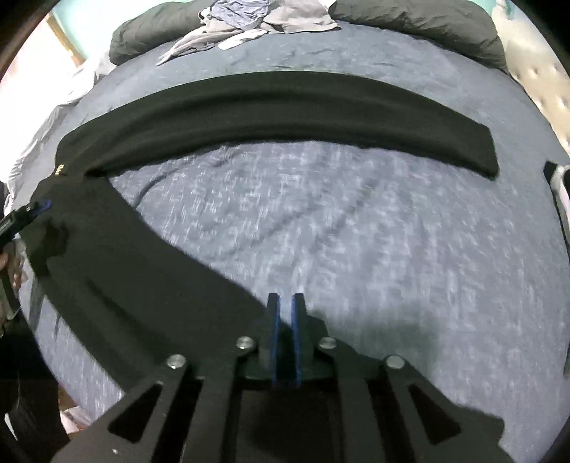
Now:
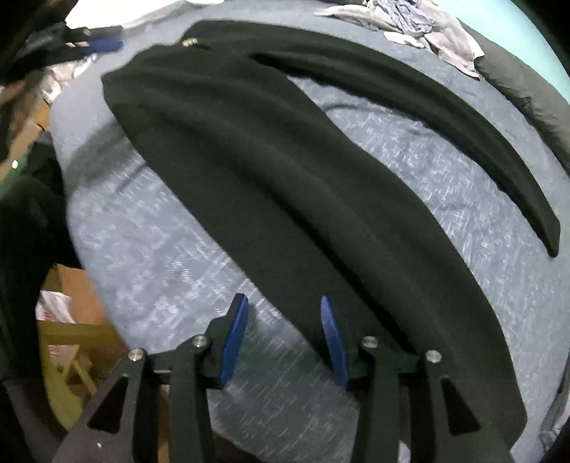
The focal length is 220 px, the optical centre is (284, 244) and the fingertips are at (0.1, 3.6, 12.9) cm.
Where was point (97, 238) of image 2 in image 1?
[61, 361]
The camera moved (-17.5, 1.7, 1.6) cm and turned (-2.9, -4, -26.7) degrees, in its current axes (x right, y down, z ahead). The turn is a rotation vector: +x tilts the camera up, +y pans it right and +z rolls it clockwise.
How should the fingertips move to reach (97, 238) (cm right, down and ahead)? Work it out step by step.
Same point in image 1: (61, 361)
Lens distortion: too large to triangulate
Depth by eye ≈ 15.7 cm
Right of the camera ≈ -18.5 cm
Down from the camera ≈ -0.6 cm
Offset = (right, down, depth) − fingertips = (-18.5, -0.6, 15.7) − (0.1, 3.6, 12.9) = (-18.6, -4.2, 2.8) cm
Between the fingers? no
